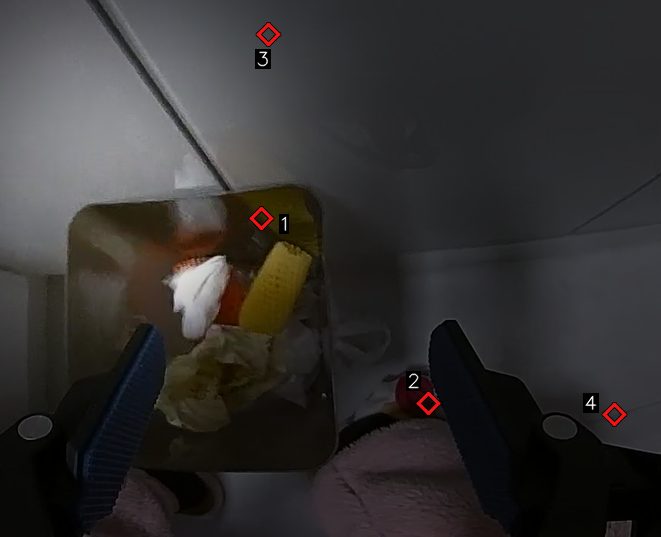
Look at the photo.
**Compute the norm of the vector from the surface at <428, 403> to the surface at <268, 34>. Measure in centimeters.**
50.2 centimetres

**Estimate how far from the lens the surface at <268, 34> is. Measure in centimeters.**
15.6 centimetres

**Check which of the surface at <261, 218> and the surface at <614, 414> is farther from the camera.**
the surface at <614, 414>

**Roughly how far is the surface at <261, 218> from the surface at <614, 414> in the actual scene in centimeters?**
53.9 centimetres

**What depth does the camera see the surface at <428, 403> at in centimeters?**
57.0 centimetres

